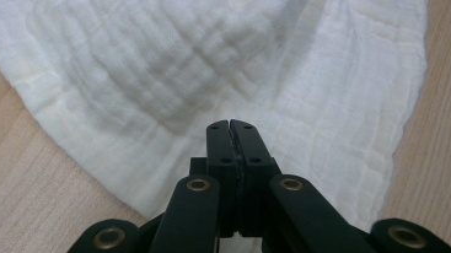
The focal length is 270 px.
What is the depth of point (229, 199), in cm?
7.8
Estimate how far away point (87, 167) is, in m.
0.106
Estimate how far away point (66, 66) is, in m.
0.118
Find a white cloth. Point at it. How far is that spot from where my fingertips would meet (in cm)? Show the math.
Where the fingertips would meet: at (234, 152), depth ≈ 11.2 cm
White cloth: at (129, 70), depth ≈ 12.0 cm
Forward = object depth - fingertip depth = 12.0 - 11.2 = 0.8 cm
Right of the fingertips ≈ -4.6 cm
Down from the fingertips ≈ -3.7 cm
Straight-line distance = sqrt(forward^2 + right^2 + down^2) = sqrt(0.8^2 + (-4.6)^2 + (-3.7)^2) = 6.0 cm
